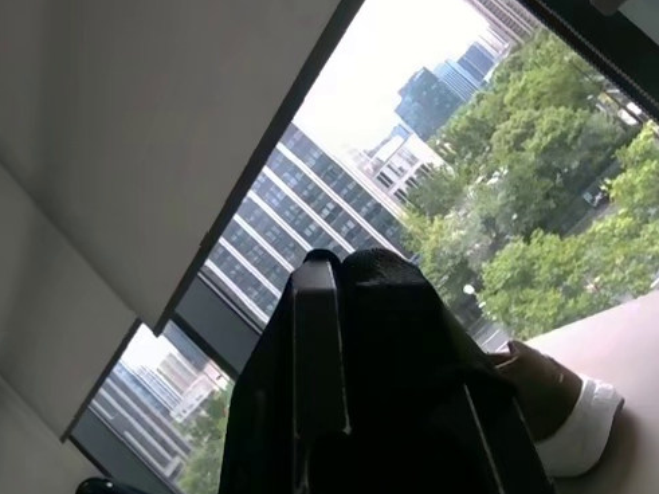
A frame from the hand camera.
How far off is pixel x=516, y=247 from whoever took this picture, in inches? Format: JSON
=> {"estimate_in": 43.7}
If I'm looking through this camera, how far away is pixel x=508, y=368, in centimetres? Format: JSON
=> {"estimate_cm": 46.2}
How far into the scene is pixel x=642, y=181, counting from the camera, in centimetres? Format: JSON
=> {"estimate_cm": 96.9}
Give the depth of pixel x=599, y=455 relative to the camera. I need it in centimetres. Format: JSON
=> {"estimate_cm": 43.5}
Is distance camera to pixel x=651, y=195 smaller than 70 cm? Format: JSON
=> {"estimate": false}
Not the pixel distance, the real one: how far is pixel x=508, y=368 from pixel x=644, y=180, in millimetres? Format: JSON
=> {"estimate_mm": 684}
